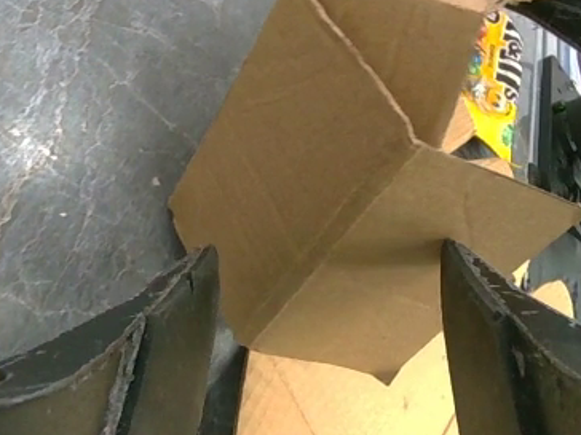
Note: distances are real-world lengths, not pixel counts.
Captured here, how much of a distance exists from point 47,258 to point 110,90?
0.060m

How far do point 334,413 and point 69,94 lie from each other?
0.454ft

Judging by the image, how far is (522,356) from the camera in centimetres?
8.5

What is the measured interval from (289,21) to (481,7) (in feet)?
0.148

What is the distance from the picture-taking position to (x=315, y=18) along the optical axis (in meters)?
0.140

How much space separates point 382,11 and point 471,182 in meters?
0.043

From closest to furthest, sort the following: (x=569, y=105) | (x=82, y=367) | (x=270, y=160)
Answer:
1. (x=82, y=367)
2. (x=270, y=160)
3. (x=569, y=105)

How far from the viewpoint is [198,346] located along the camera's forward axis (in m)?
0.127

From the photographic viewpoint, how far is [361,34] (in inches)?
5.46

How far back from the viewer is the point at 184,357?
0.116 m

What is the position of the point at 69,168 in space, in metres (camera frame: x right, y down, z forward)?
(-0.062, -0.014, 0.181)

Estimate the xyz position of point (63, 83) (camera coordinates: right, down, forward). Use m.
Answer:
(-0.067, -0.040, 0.188)

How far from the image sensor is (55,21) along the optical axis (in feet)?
0.632

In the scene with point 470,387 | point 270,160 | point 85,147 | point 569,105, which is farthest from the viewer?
point 569,105

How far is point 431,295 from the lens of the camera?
0.168 metres

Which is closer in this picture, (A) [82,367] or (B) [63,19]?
(A) [82,367]

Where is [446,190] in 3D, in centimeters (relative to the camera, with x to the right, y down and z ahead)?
(3.3, -0.6, 13.2)

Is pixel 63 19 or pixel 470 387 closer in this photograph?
pixel 470 387

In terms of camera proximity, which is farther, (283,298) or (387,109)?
(283,298)

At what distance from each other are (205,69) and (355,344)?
117 millimetres

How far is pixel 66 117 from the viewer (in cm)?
18.6

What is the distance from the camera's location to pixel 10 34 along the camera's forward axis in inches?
7.12

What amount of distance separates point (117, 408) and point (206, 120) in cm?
15.4
